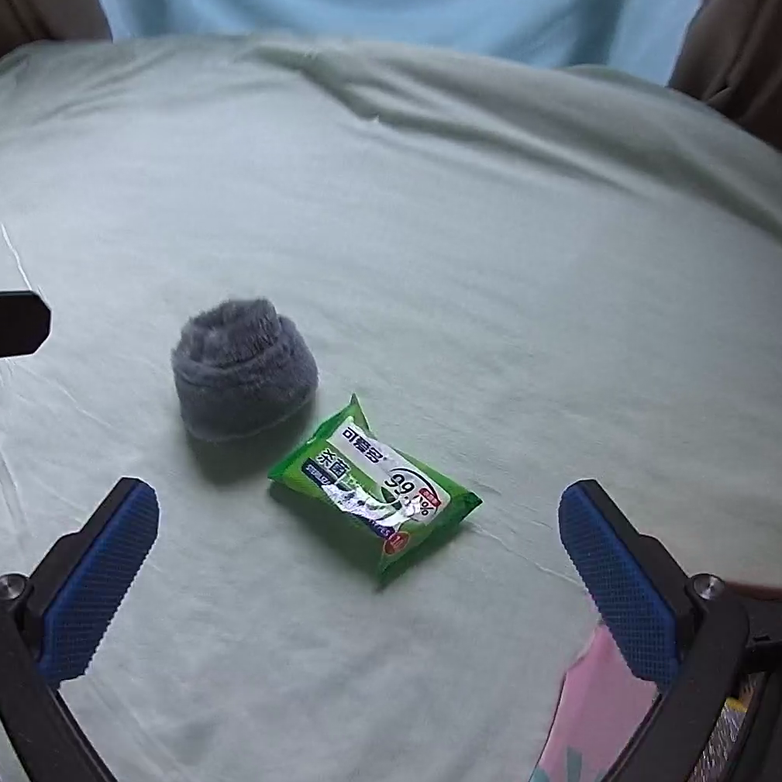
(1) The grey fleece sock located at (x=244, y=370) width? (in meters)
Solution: I'd say 0.082 meters.
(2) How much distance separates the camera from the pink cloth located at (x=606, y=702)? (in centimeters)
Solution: It's roughly 16.3 centimeters from the lens.
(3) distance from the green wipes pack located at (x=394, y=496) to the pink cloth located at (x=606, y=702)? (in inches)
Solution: The distance is about 6.5 inches.
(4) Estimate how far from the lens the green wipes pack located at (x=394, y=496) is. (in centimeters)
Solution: Maybe 24.5 centimeters.
